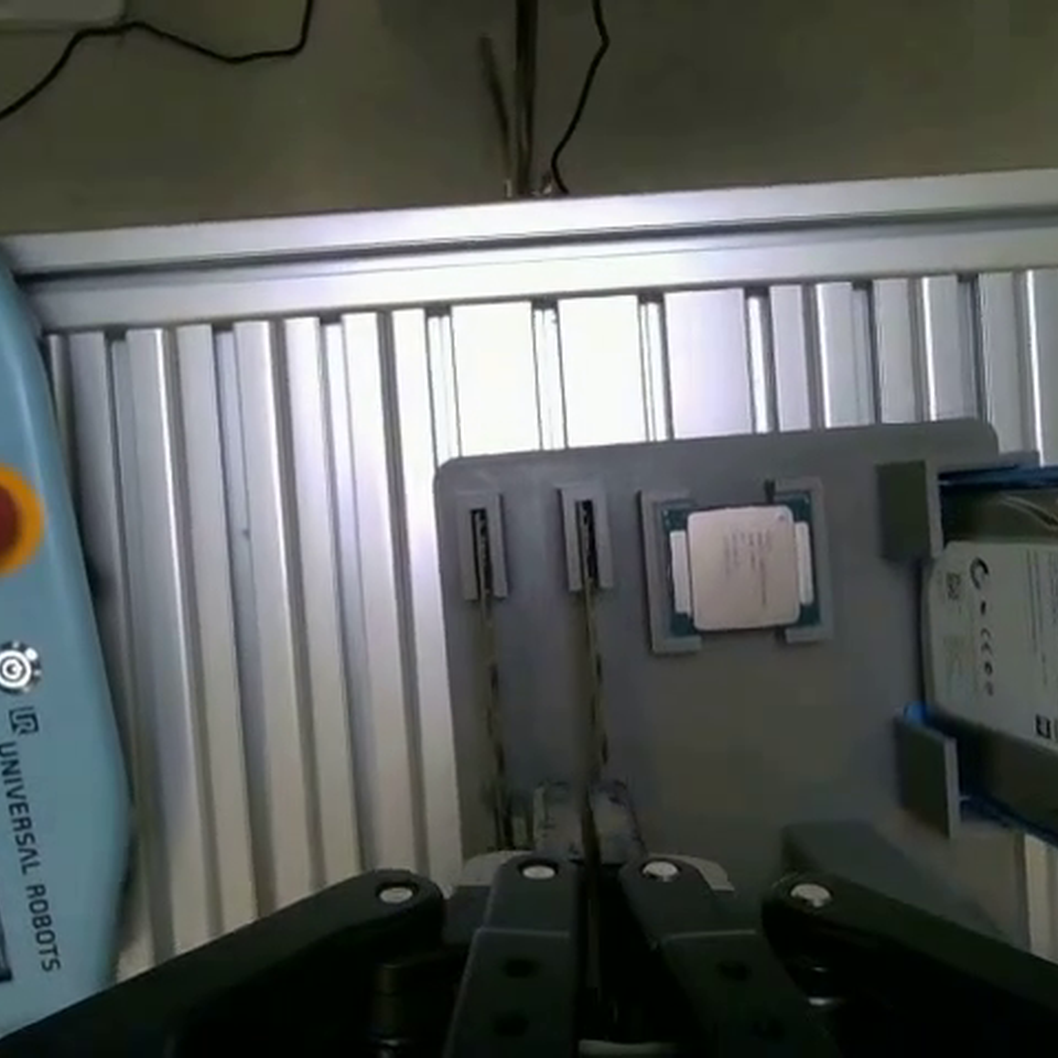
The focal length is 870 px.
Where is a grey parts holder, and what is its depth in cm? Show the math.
Position in the image: (752, 732)
Opposite edges: (451, 682), (917, 648)
Span in the image = sqrt((917 - 451)^2 + (682 - 648)^2) = 467 px
Physical span ≈ 17.2 cm
Depth = focal length * physical span / span in the image = 870 * 17.2 / 467 = 32.0 cm
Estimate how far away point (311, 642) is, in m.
0.32
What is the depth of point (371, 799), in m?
0.33
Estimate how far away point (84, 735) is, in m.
0.29
